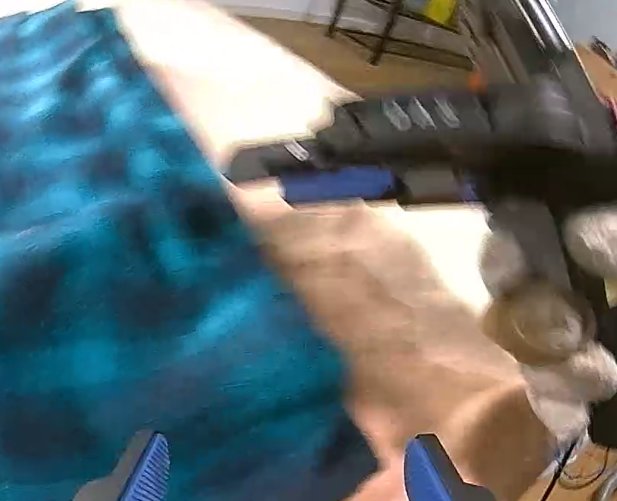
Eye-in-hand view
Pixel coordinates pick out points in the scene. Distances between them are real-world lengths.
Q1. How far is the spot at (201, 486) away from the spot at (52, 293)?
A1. around 10.0 cm

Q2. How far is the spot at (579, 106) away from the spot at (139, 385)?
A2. around 17.8 cm

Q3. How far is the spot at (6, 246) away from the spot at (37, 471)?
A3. around 10.5 cm

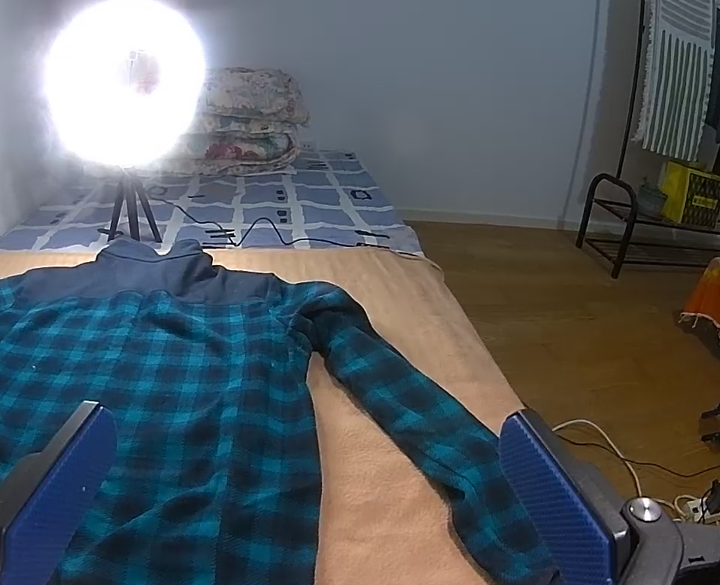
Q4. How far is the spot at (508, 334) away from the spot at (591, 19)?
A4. around 174.9 cm

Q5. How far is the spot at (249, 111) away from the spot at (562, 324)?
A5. around 119.0 cm

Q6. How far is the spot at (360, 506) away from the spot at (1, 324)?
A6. around 54.6 cm

